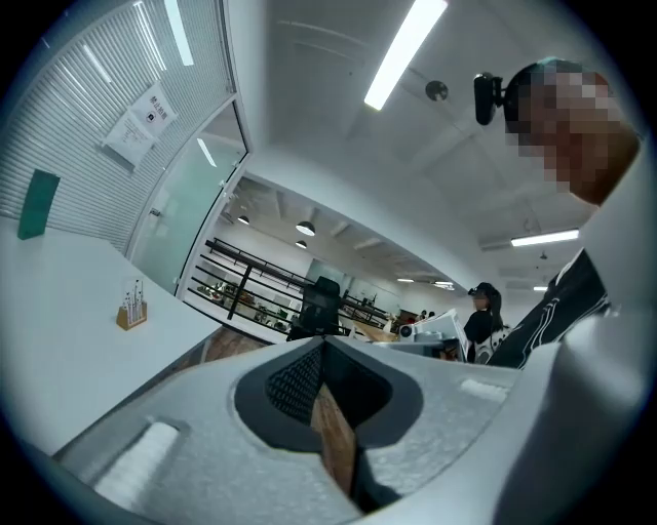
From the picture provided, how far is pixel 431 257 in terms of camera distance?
263.5 centimetres

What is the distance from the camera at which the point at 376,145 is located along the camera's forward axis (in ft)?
7.408

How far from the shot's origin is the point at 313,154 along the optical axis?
2225mm

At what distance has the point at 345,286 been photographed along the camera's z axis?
5079mm

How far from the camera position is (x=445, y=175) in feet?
7.278

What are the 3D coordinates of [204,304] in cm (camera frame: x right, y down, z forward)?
(-179.2, 63.9, 188.6)

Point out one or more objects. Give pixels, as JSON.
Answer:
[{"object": "person", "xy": [482, 318]}]

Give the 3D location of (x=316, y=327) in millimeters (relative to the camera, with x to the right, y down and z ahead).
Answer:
(-121, 795, 1744)

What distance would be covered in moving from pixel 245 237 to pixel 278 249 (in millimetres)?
1126

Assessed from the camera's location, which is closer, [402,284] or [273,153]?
[273,153]

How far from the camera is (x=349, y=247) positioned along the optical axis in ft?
16.915

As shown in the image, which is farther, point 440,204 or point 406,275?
point 406,275

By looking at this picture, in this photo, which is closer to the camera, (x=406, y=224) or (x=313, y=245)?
(x=406, y=224)

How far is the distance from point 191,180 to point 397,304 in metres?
6.425

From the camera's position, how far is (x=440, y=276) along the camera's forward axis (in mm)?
2843

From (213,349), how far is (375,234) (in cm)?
268.4

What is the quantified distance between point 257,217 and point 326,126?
3491 mm

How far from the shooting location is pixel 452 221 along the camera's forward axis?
9.368 feet
